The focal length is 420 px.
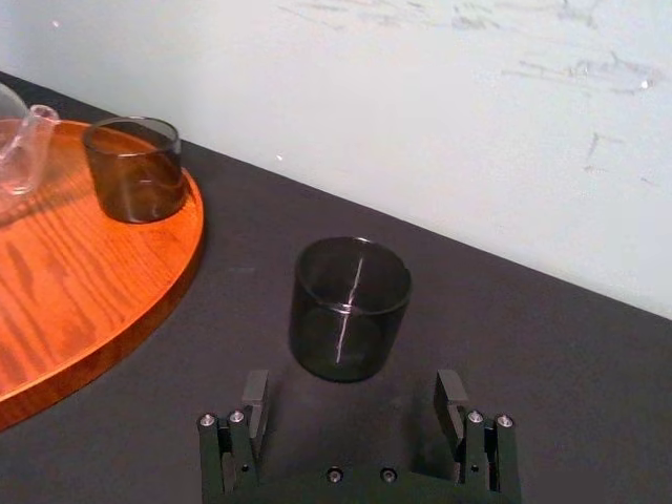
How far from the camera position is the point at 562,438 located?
232 millimetres

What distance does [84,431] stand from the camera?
0.198m

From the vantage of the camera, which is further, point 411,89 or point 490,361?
point 411,89

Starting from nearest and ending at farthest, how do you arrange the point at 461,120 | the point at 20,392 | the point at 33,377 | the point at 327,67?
the point at 20,392 < the point at 33,377 < the point at 461,120 < the point at 327,67

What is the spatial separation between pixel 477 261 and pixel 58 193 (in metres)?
0.354

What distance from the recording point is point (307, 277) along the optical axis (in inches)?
9.78

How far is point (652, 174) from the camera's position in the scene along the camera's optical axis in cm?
29.0

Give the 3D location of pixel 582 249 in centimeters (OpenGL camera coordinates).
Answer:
(20.1, 0.8, -33.9)

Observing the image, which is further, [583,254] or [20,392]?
[583,254]

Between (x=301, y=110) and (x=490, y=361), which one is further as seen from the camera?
(x=301, y=110)

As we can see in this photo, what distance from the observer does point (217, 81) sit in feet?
1.336

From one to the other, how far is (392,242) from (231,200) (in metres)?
0.149

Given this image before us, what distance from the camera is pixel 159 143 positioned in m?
0.329

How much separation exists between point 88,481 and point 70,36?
0.486 meters

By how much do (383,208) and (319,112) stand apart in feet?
0.351

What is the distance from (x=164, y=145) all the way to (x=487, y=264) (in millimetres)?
284

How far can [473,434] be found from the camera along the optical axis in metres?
0.148

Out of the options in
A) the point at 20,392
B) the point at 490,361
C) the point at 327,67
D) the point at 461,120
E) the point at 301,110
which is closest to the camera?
the point at 20,392

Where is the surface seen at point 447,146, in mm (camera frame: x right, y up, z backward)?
(91, 93, -343)

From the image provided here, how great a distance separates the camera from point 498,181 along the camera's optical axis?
0.340 metres

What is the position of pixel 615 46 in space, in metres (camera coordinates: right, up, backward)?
(0.178, 0.136, -0.263)

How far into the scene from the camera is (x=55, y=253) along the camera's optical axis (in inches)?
11.13

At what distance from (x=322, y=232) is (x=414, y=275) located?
8.6cm
